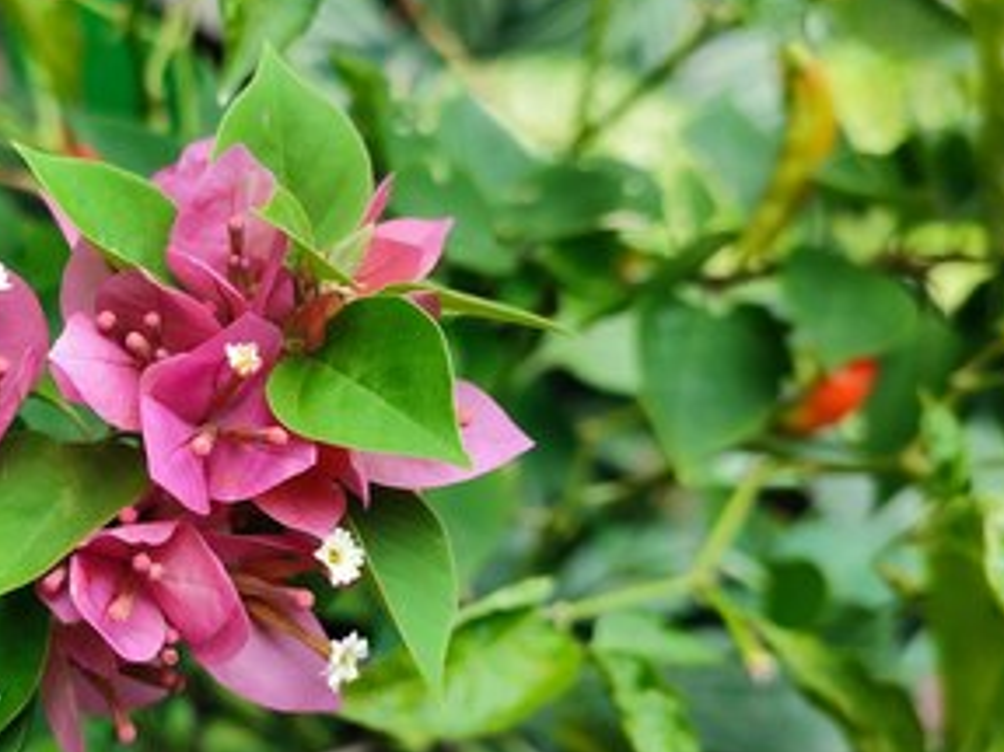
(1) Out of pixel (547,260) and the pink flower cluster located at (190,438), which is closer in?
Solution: The pink flower cluster located at (190,438) sits closer.
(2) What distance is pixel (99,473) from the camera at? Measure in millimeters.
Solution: Approximately 431 mm.
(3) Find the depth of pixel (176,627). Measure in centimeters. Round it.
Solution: That's 43 cm.
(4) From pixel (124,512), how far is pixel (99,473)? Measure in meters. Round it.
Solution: Roughly 0.01 m in a straight line.
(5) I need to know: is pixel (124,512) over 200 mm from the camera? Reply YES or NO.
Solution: YES
